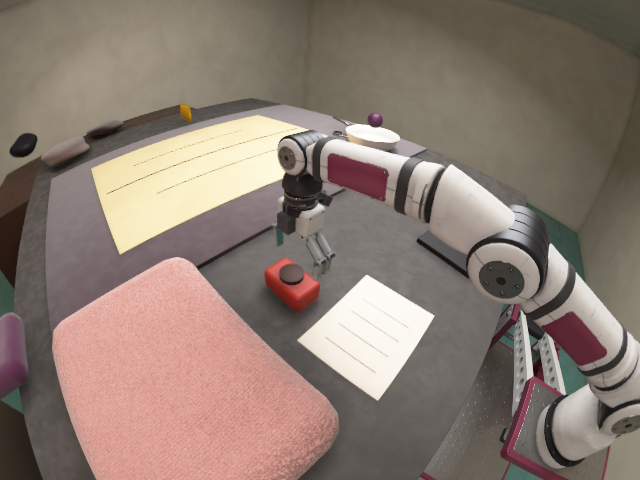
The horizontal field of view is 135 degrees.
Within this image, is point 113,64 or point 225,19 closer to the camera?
point 113,64

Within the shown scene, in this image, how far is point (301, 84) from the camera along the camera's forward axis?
458.5 cm

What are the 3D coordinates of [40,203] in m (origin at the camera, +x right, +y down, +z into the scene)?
(-1.548, -0.202, 0.921)

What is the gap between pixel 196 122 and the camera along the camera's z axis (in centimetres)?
187.6

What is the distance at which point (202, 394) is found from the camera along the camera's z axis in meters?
0.341

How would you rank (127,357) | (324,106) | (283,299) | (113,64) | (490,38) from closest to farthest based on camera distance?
1. (127,357)
2. (283,299)
3. (113,64)
4. (490,38)
5. (324,106)

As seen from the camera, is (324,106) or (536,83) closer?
(536,83)

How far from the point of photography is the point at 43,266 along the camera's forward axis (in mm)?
619

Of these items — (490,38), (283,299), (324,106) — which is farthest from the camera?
(324,106)

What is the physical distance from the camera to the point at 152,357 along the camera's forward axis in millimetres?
371

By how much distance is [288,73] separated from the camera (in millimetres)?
4230

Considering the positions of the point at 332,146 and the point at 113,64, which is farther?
the point at 113,64

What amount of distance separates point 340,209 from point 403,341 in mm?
554

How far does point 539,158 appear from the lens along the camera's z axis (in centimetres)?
259.6

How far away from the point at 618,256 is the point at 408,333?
8.061 feet

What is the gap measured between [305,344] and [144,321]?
0.340m

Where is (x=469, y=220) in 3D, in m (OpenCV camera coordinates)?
(0.163, -0.021, 0.264)

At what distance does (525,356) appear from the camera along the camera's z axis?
610 millimetres

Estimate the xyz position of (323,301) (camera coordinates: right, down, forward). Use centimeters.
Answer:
(0.9, 15.3, 66.6)

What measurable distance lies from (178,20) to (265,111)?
7.521ft

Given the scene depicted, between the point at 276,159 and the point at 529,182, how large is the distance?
11.244ft

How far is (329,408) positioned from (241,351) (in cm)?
17.0

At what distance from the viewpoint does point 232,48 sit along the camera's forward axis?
126.68 inches
